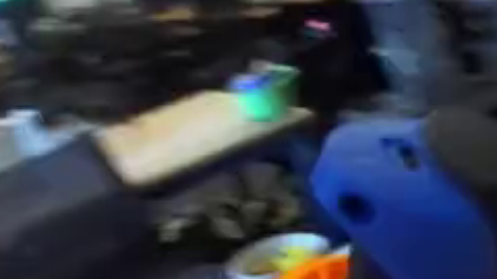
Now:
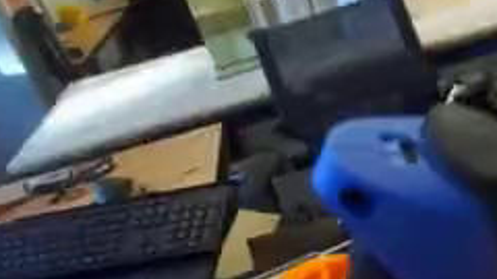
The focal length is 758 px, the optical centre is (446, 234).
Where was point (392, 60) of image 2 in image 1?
[101, 203]
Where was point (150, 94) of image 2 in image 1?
out of view
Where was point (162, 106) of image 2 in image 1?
out of view
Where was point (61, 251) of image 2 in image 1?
out of view
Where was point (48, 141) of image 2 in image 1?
out of view
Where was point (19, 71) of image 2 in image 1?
out of view
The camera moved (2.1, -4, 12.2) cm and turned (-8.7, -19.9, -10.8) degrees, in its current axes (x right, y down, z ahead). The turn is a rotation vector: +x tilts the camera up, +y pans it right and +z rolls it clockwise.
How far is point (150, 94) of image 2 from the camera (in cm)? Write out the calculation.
In image 1: out of view, so can't triangulate
Depth ≈ 246.8 cm
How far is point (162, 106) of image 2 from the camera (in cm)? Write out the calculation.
In image 1: out of view, so can't triangulate
Depth ≈ 230.0 cm
